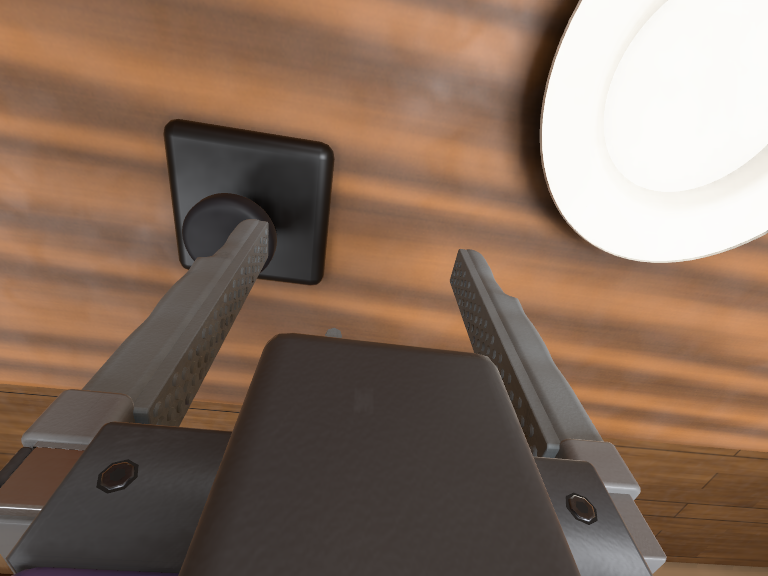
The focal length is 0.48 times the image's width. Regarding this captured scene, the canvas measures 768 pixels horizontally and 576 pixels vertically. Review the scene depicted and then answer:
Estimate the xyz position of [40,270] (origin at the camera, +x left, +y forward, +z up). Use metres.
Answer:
(0.219, 0.245, 0.011)

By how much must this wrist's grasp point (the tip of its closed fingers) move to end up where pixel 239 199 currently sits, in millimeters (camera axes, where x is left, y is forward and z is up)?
(59, 13, 26)

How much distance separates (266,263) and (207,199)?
0.040 metres

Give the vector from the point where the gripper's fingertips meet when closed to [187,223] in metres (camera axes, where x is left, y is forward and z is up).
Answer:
(0.084, 0.013, 0.015)

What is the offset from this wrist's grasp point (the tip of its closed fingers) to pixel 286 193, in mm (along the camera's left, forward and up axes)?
(45, 46, 37)

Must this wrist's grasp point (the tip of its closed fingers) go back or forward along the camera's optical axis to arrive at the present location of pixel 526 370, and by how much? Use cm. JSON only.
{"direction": "back", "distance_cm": 6.6}

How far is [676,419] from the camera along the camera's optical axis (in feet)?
1.092

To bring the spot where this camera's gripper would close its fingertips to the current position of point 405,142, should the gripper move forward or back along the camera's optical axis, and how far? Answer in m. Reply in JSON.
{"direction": "forward", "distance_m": 0.043}

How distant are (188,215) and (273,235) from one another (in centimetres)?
3.9

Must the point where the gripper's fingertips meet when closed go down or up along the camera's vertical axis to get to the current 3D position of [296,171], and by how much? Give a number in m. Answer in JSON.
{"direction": "up", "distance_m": 0.048}

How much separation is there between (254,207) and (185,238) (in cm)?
3.7

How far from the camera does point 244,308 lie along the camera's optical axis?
263 millimetres

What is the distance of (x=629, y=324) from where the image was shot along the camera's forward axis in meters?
0.278

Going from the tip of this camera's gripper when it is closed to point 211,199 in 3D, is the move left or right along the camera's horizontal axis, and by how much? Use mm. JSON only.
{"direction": "left", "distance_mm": 71}

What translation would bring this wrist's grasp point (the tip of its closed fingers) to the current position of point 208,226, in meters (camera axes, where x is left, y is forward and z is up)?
(0.074, 0.014, 0.014)

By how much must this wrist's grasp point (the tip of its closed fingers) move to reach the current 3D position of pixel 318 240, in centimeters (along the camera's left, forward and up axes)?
(3.0, 6.2, 1.3)

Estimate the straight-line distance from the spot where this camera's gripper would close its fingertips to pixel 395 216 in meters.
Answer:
0.072

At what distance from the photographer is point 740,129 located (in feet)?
0.677

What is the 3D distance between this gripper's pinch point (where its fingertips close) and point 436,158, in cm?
8.3

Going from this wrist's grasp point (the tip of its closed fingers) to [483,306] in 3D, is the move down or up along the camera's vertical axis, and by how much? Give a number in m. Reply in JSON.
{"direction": "down", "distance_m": 0.022}
